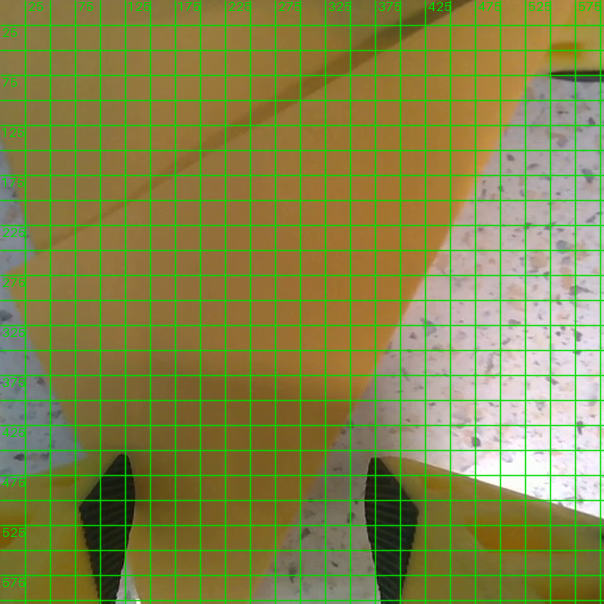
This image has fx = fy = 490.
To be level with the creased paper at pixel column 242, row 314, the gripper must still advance 2.0 cm.
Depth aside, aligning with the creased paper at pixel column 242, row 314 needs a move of 0.1 cm left and 2.5 cm up.
